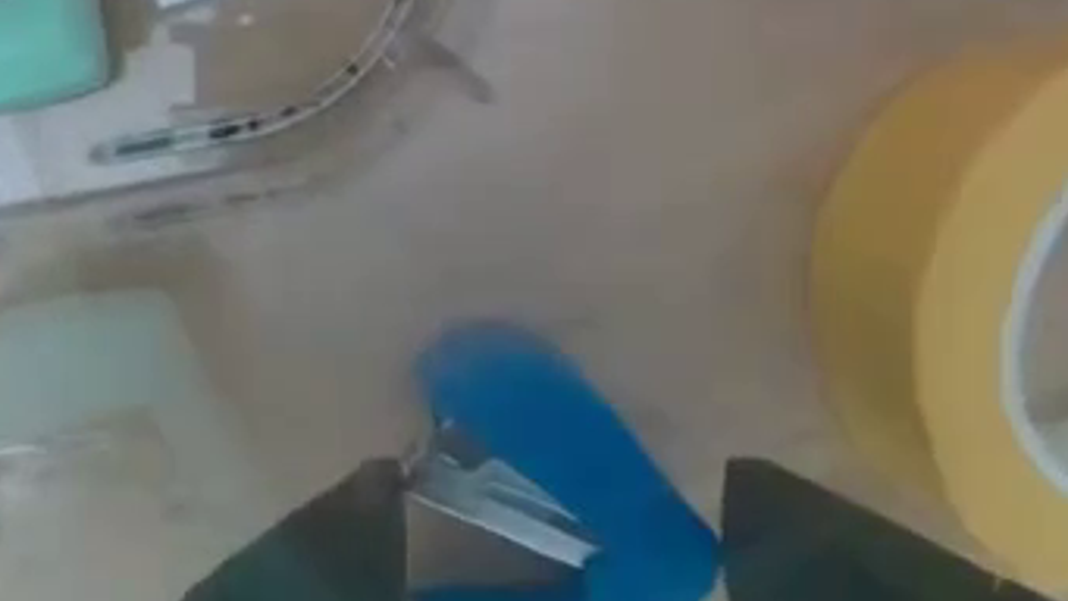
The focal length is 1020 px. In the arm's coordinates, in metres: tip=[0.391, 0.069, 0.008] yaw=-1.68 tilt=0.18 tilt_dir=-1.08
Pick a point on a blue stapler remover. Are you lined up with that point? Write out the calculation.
Blue stapler remover: pixel (540, 521)
Spot straight below the gripper: (562, 503)
Gap right in the picture ≈ -0.003 m
Gap up in the picture ≈ -0.001 m
Picture right, in the arm's axes = (cos(yaw), sin(yaw)) = (cos(-1.68), sin(-1.68)) = (-0.109, -0.994)
Picture up, in the arm's axes = (-sin(yaw), cos(yaw)) = (0.994, -0.109)
Move = gap right × picture right + gap up × picture up = -0.003 × (-0.109, -0.994) + (-0.001) × (0.994, -0.109) = (-0.001, 0.003) m
Goal = tip + move = (0.391, 0.069) + (-0.001, 0.003) = (0.390, 0.072) m
Length of the move = √((-0.001)² + 0.003²) = 0.003 m
Lined up (within 0.02 m)? 0.003 < 0.02, so yes
